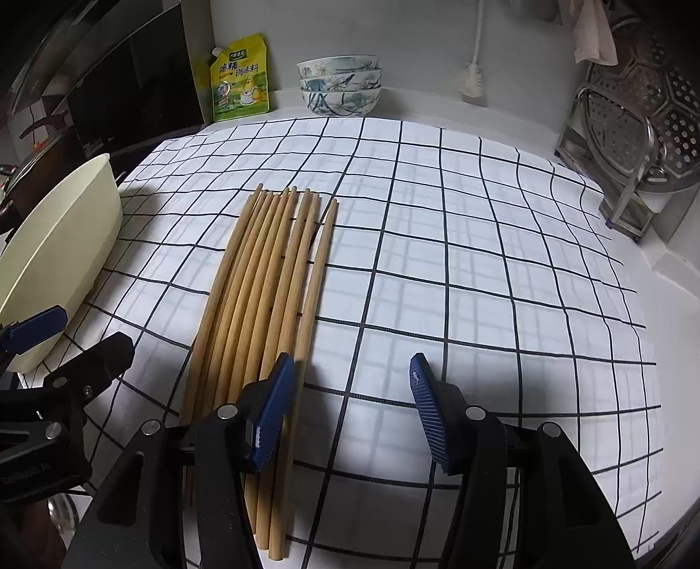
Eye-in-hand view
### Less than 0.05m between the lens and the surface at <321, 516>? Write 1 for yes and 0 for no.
0

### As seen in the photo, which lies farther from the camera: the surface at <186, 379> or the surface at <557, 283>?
The surface at <557, 283>

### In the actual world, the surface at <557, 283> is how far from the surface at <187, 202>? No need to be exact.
Approximately 0.34m

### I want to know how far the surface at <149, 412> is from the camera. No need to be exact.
Approximately 0.11m

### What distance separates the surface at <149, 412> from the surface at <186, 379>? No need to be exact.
Approximately 0.03m

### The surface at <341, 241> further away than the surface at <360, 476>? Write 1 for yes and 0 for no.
1

